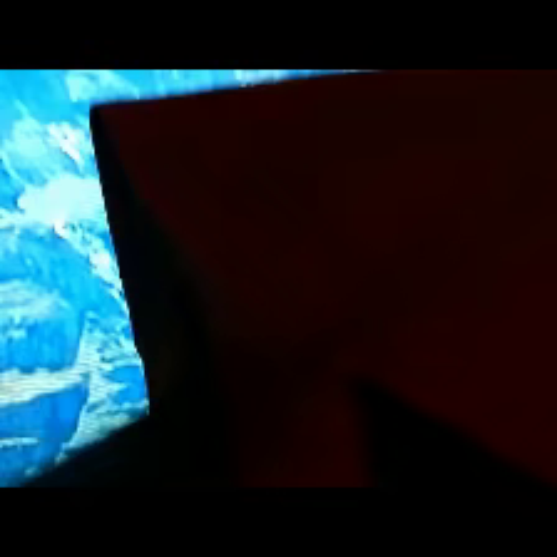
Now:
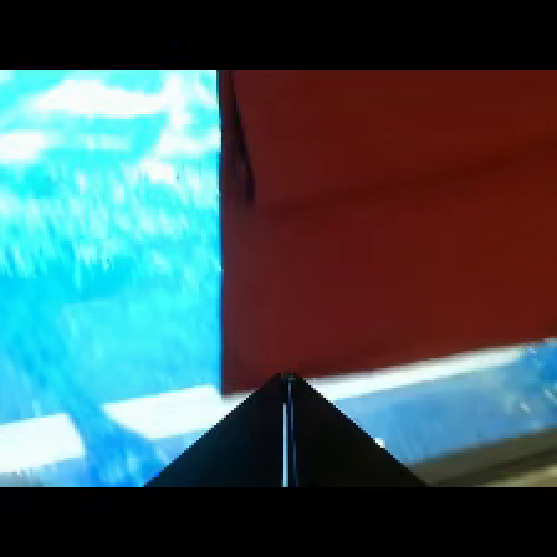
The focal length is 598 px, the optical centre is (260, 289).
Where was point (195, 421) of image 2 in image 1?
out of view
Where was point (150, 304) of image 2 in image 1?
out of view
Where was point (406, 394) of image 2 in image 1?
out of view
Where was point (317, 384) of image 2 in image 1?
out of view
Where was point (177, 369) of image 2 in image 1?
out of view
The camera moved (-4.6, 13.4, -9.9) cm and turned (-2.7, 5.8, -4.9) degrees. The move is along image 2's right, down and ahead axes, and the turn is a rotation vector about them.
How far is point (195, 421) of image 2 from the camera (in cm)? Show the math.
In image 1: out of view, so can't triangulate
Depth ≈ 35.6 cm
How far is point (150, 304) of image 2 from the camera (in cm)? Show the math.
In image 1: out of view, so can't triangulate
Depth ≈ 33.8 cm
